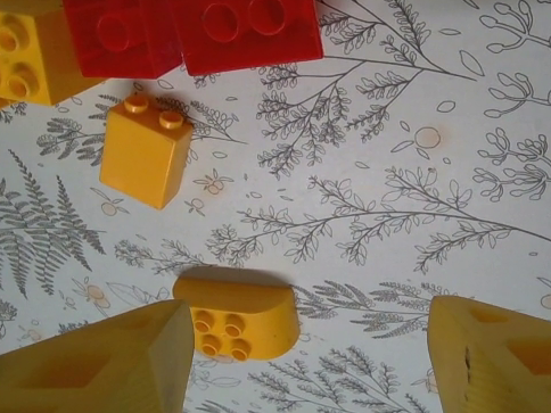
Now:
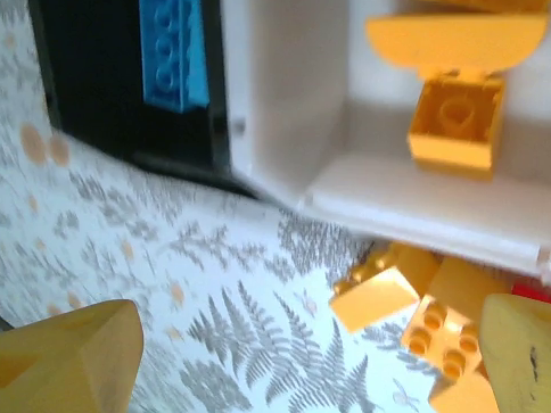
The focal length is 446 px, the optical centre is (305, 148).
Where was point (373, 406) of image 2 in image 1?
[96, 234]
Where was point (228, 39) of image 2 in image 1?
out of view
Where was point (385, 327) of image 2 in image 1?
[50, 128]
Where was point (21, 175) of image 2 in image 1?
out of view
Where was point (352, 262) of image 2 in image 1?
out of view
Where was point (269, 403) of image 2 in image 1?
[25, 294]
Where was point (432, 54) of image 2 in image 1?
out of view
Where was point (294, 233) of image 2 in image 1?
out of view
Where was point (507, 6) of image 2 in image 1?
out of view
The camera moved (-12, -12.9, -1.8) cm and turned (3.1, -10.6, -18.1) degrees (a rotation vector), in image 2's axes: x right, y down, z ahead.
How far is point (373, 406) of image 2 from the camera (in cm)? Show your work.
In image 1: (96, 234)
Lens distortion: small
Without the rotation = (96, 234) rotated by (-3.1, 10.6, 18.1) degrees = (169, 199)
Shift in y = 199 - 406 = -207 px
Pixels from centre = 199 - 148 = 51 px
Depth = (focal length · move down - pixels from centre · move ahead) / shift = (446 · (-12.9) - 51 · (-1.8)) / (-207) = (-5753.4 - (-91.8)) / (-207) = -5661.6 / (-207) = 27.4 cm
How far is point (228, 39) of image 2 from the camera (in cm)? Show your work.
In image 1: out of view, so can't triangulate
Estimated depth ≈ 15.2 cm
